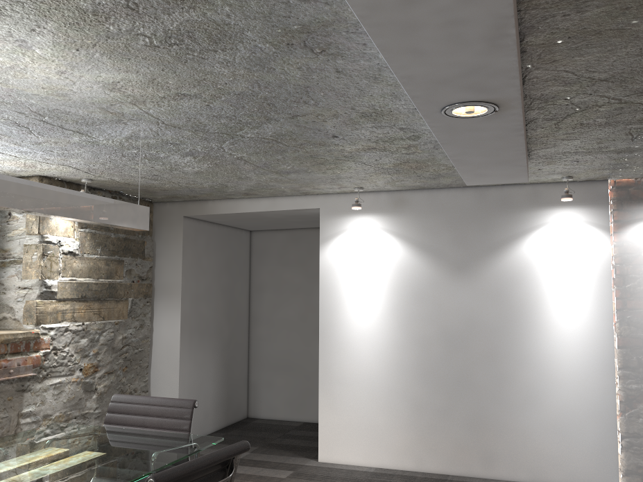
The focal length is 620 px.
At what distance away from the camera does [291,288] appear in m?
6.56

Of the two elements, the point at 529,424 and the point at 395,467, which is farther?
the point at 395,467

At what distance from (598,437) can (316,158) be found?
2.74m

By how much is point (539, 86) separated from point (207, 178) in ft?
8.60

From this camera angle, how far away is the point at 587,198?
440 cm

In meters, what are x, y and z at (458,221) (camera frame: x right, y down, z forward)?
(1.04, -0.15, 4.68)

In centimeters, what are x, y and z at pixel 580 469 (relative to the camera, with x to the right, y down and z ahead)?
(180, 159, 427)

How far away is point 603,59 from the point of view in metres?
2.11

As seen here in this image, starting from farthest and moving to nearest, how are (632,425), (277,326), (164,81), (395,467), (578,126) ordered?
(277,326)
(395,467)
(632,425)
(578,126)
(164,81)

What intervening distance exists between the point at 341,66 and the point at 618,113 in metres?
1.38

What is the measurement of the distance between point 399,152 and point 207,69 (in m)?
1.59

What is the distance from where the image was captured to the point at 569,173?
13.6 ft

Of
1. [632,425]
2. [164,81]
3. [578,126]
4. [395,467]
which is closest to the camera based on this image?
[164,81]

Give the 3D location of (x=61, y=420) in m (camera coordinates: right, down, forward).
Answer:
(-1.86, 1.28, 4.42)

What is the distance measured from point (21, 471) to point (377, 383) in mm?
3030

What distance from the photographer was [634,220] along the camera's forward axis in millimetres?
3251

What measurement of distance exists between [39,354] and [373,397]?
244 cm

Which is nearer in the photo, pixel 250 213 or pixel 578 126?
pixel 578 126

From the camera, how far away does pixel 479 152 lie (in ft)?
9.65

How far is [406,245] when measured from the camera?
4803 millimetres

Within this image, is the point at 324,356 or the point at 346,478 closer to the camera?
the point at 346,478

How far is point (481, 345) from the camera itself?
14.9ft

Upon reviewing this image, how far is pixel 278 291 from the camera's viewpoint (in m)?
6.61
